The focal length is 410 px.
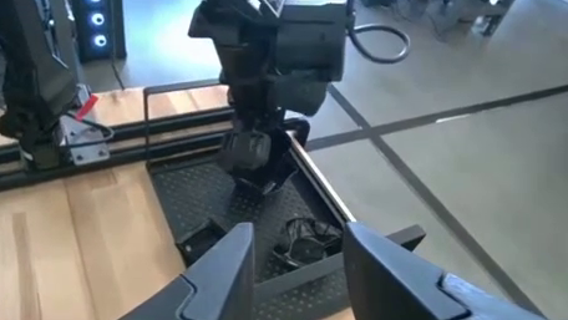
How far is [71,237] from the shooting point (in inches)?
20.48

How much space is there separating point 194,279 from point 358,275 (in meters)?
0.04

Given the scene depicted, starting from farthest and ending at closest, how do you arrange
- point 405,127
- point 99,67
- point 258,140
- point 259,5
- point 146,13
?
1. point 146,13
2. point 405,127
3. point 99,67
4. point 258,140
5. point 259,5

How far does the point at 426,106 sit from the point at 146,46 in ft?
5.71

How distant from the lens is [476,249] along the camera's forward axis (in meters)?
1.81

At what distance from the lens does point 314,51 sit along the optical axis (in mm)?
379

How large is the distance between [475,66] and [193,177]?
3020 millimetres

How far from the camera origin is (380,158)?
2.12 meters

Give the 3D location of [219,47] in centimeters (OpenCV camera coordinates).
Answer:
(-6.3, -10.8, 39.5)

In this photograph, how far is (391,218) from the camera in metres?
1.83

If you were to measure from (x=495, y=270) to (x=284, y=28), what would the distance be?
1.75 metres

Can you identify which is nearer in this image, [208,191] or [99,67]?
[208,191]

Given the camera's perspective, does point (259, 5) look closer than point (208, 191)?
Yes

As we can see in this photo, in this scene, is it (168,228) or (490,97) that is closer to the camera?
(168,228)

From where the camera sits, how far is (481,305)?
6.5 centimetres

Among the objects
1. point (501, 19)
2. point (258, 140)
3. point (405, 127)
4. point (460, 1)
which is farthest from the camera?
point (501, 19)

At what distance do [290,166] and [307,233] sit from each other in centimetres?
11.6

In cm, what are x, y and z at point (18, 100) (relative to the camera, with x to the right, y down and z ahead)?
(-32.2, -7.2, 47.9)

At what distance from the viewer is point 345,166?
6.643 ft

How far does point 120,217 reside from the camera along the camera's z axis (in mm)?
557

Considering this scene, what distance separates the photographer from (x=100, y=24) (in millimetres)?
2032

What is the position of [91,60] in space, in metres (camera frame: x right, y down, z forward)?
(-1.026, -0.530, 2.136)

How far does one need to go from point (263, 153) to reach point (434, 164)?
1893 mm
